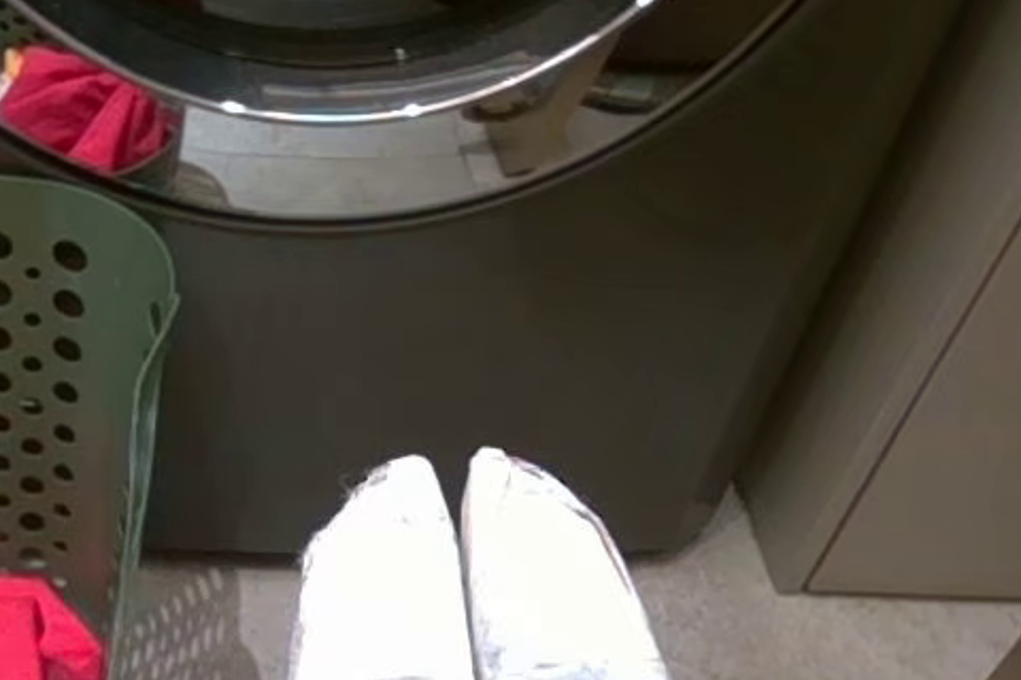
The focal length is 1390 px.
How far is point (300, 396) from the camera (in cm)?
82.9
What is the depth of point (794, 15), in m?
0.660
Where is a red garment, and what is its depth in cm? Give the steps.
Position in the image: (75, 109)
Edge pixels: (16, 79), (159, 150)
Size in pixels = √((159 - 16)² + (150 - 79)²) = 160 px
True size ≈ 7.4 cm
Depth = focal length · true size / size in pixels = 1390 · 7.4 / 160 = 64.3 cm
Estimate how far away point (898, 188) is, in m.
0.812
